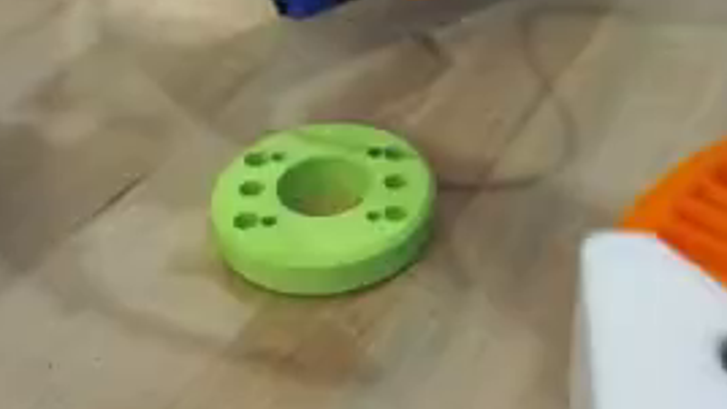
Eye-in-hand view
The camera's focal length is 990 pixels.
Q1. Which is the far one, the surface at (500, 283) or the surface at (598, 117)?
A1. the surface at (598, 117)

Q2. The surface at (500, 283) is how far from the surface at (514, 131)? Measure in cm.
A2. approx. 9.9 centimeters

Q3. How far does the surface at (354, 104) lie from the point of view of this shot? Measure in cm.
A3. approx. 48.7 centimeters

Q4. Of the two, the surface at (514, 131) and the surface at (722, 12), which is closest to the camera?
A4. the surface at (514, 131)

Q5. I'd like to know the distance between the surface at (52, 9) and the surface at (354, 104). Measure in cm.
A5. approx. 19.2 centimeters

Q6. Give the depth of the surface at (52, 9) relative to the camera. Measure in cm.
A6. approx. 57.1 centimeters

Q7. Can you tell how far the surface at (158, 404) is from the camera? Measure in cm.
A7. approx. 36.1 centimeters

